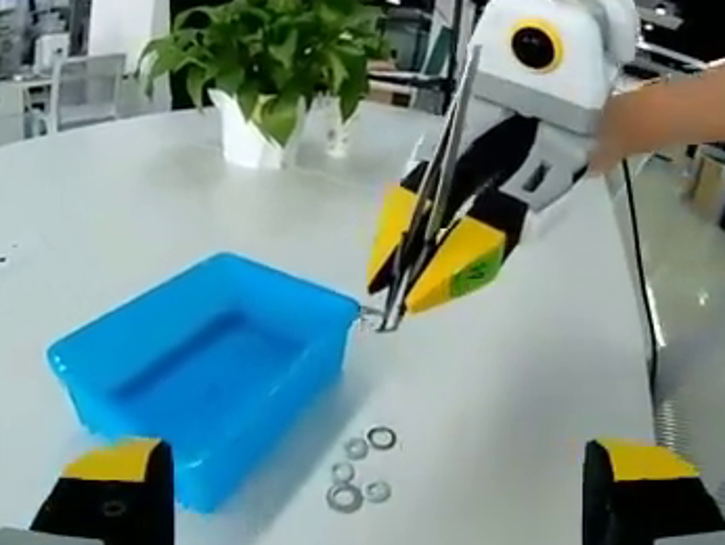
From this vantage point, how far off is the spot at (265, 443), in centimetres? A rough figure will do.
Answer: 23 cm
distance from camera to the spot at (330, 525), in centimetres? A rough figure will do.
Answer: 20 cm
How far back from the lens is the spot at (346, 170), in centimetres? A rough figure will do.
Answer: 77 cm
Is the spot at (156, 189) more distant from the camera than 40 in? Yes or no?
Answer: no
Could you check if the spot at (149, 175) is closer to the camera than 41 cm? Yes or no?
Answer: no
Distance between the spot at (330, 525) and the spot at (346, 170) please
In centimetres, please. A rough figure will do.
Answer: 65 cm
